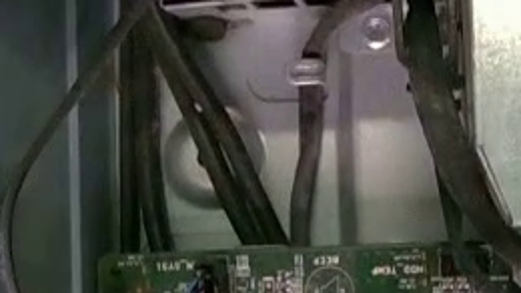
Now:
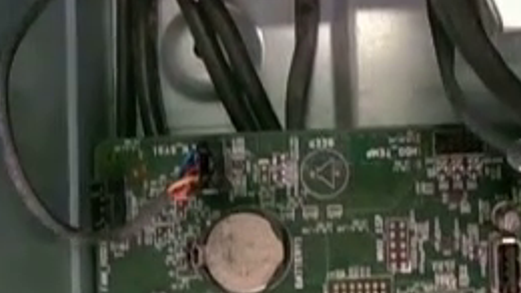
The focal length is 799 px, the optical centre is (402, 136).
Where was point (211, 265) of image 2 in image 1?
out of view
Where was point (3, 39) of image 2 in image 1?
[5, 178]
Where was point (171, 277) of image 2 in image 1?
out of view
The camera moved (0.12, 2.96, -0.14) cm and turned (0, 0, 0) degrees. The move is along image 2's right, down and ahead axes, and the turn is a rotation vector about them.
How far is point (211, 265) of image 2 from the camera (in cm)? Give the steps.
Match in image 1: out of view, so can't triangulate
Depth ≈ 19.7 cm
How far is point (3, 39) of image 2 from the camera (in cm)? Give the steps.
Match in image 1: (5, 178)
Lens distortion: small
With the camera's turn undone = (5, 178) rotated by (0, 0, 0) degrees = (5, 178)
Shift in y = 178 - 39 = 139 px
Pixels from centre = 178 - 136 = 42 px
Depth = (focal length * move down - pixels from centre * move ahead) / shift = (799 * 2.96 - 42 * (-0.14)) / 139 = (2365.04 - (-5.88)) / 139 = 2370.92 / 139 = 17.1 cm
